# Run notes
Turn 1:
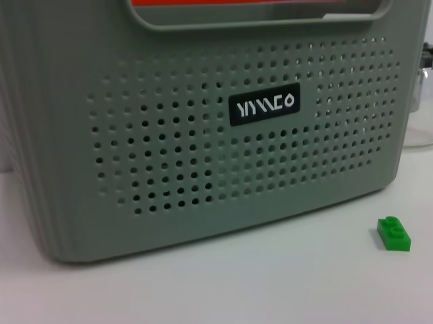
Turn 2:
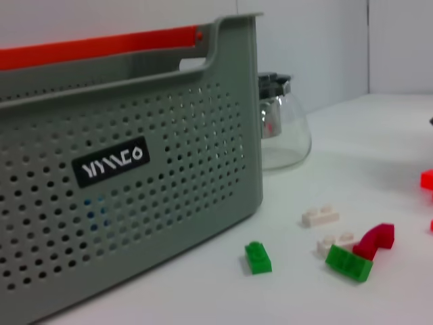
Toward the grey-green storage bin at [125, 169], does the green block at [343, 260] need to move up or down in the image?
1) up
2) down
1)

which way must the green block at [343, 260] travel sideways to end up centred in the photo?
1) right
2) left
2)

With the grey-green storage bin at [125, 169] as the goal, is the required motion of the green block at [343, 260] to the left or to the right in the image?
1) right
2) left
2)

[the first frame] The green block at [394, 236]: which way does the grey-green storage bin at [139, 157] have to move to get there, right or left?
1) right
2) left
1)

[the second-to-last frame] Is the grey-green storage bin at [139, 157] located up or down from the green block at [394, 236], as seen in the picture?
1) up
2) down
1)

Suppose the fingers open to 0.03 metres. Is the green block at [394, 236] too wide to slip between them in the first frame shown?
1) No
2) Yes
1)

